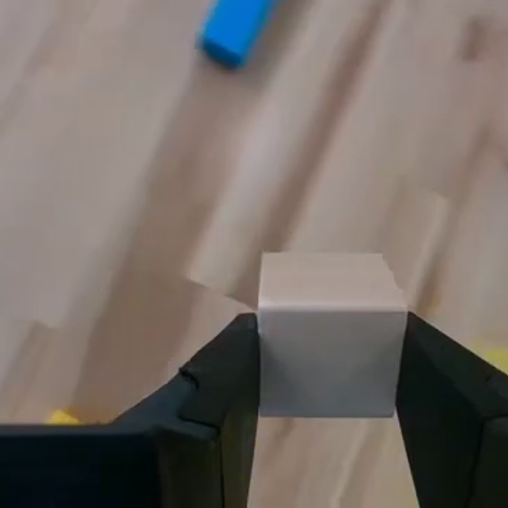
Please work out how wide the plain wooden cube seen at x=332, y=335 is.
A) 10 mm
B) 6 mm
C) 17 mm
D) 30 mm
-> D)
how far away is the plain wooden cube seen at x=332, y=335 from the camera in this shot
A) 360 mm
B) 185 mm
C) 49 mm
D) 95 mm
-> D)
